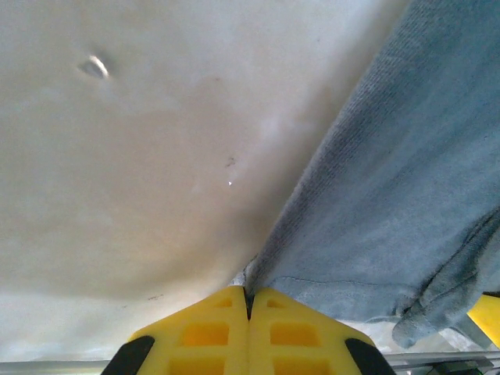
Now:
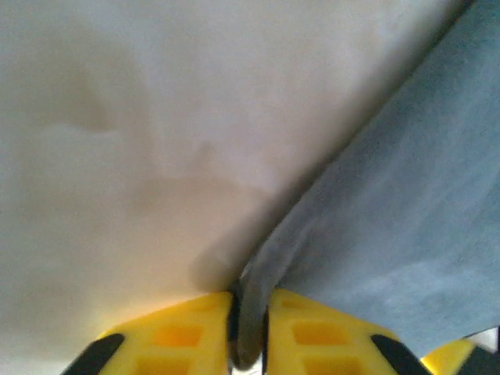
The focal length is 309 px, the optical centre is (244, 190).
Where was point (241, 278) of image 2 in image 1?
moved
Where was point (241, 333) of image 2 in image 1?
moved
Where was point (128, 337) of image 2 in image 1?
on the gripper
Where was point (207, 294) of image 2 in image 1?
moved
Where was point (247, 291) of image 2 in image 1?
moved
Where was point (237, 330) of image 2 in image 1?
moved
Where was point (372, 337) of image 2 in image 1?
on the gripper
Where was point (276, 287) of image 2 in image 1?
on the gripper
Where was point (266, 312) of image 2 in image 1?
on the gripper
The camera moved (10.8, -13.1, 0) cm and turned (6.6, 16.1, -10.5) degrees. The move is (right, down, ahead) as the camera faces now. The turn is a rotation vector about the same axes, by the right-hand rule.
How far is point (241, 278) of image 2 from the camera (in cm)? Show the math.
Match in image 1: it moved, so can't triangulate
Depth by eye ≈ 8.3 cm
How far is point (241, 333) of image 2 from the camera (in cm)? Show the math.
Match in image 1: it moved, so can't triangulate
Depth by eye ≈ 7.9 cm
